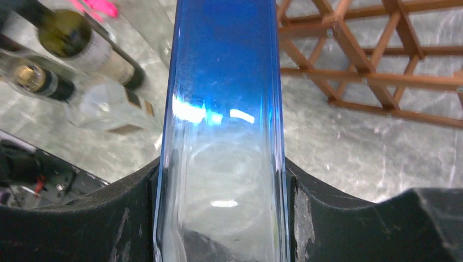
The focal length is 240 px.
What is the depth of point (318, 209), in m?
0.071
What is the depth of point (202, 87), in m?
0.123
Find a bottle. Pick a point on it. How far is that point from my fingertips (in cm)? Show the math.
Where the fingertips would meet: pixel (226, 159), depth ~ 14.9 cm
Bottle: pixel (105, 108), depth ~ 32.1 cm
Ahead = object depth - fingertip depth = 32.1 - 14.9 = 17.2 cm
Right of the fingertips ~ -17.2 cm
Down from the fingertips ~ -4.7 cm
Straight-line distance = sqrt(ahead**2 + right**2 + down**2) = sqrt(17.2**2 + (-17.2)**2 + (-4.7)**2) = 24.8 cm
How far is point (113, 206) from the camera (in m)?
0.073
